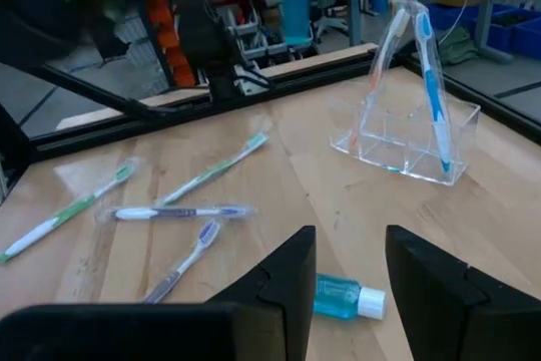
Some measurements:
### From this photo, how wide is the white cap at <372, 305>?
To fit around the white cap at <372, 305>, the fingers should spread 0.8 in.

